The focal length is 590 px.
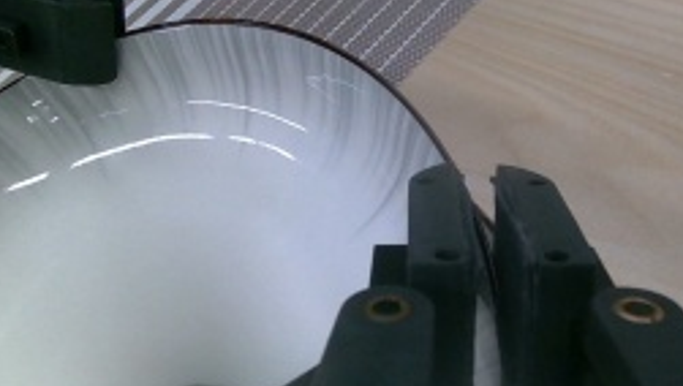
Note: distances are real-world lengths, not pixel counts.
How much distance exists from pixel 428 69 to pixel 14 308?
0.15 m

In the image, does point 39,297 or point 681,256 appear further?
point 39,297

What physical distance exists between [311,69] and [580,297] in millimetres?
97

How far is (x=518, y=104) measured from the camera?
183 millimetres

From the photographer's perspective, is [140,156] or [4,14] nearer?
[4,14]

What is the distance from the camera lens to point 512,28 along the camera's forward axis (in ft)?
0.67

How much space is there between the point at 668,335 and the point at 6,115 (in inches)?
7.05

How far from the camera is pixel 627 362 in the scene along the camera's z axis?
58 mm

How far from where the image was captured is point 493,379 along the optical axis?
0.09 m

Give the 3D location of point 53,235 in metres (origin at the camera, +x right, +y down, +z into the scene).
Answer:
(-0.083, 0.012, 0.184)

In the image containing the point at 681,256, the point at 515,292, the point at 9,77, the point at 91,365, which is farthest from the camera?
the point at 9,77

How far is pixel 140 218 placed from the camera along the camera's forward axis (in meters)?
0.18

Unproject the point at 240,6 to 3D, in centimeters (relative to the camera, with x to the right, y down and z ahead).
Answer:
(-4.8, -9.1, 29.6)

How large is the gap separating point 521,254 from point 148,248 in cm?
12.9

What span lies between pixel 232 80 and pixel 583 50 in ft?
0.36

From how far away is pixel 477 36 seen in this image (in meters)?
0.21

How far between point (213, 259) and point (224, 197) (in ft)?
0.06

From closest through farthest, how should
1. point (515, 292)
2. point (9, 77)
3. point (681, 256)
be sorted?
point (515, 292) < point (681, 256) < point (9, 77)

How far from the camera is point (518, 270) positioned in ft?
0.27

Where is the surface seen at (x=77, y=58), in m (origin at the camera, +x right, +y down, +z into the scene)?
(-0.067, -0.035, 0.162)

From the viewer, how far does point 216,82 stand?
0.17 meters

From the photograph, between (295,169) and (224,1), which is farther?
(224,1)

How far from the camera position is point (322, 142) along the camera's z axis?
155mm
